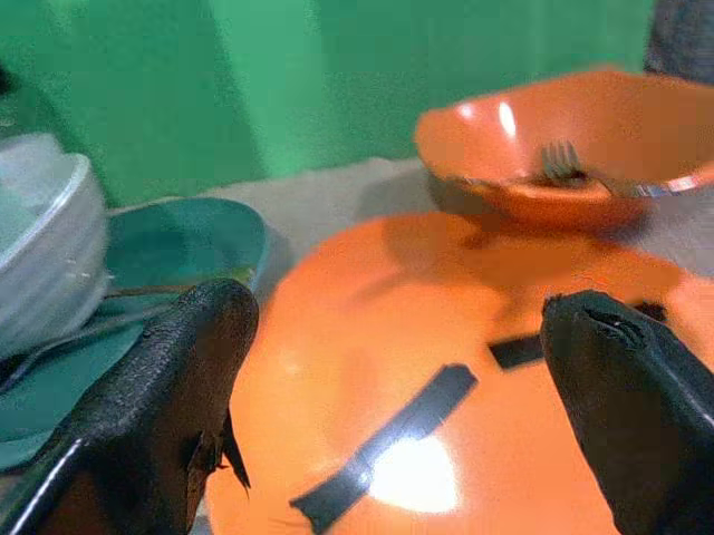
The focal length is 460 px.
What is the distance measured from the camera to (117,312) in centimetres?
28.8

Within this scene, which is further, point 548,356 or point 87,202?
point 87,202

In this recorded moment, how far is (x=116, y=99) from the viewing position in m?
0.415

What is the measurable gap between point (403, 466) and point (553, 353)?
4.05 inches

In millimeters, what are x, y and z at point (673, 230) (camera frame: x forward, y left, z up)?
(258, -180, 23)

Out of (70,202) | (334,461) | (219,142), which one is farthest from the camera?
(219,142)

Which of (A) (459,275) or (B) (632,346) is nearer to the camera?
(B) (632,346)

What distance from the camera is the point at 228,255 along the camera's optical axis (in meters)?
0.315

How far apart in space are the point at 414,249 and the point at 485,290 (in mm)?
54

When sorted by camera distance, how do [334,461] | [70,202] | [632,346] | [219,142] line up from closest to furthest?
[632,346]
[334,461]
[70,202]
[219,142]

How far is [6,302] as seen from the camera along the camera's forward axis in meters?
0.216

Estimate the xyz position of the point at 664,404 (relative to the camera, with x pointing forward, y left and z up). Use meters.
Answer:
(0.064, -0.043, -0.019)

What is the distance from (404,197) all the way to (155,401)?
30.6 centimetres

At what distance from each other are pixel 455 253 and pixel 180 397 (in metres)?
0.218

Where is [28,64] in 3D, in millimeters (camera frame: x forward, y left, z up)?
(401, 295, 183)

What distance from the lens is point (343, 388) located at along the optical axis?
8.24 inches

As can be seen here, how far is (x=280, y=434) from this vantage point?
0.193 metres

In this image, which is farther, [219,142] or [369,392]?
[219,142]

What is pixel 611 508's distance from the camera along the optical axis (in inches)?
3.00

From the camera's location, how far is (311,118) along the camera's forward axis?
41.2 cm

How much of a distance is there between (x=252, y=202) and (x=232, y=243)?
0.314 ft

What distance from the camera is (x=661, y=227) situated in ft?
0.858

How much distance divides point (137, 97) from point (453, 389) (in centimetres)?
38.7
